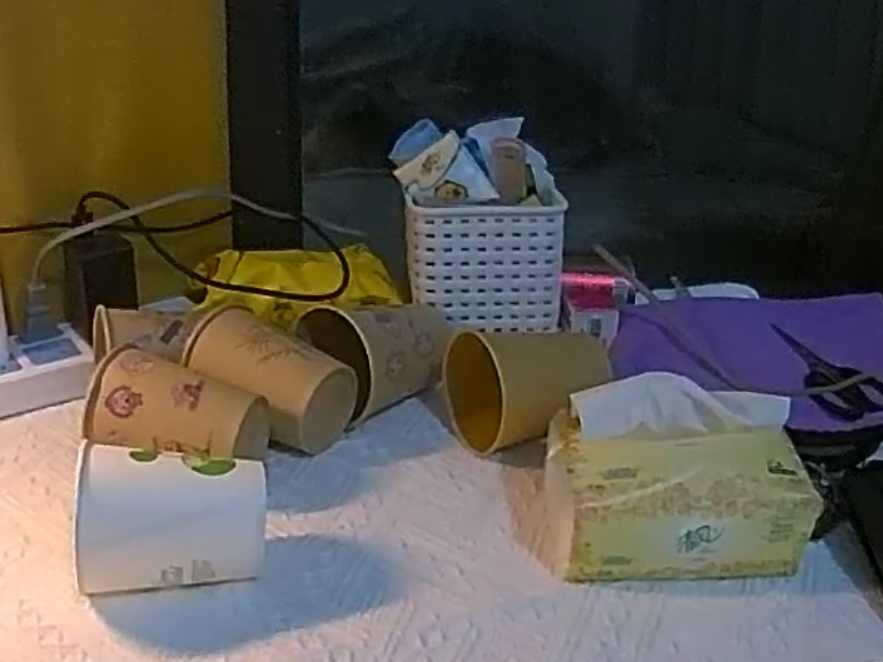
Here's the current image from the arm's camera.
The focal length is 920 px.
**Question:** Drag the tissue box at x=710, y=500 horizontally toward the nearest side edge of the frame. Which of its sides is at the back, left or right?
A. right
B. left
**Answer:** B.

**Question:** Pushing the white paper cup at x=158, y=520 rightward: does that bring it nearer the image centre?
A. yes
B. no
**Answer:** A.

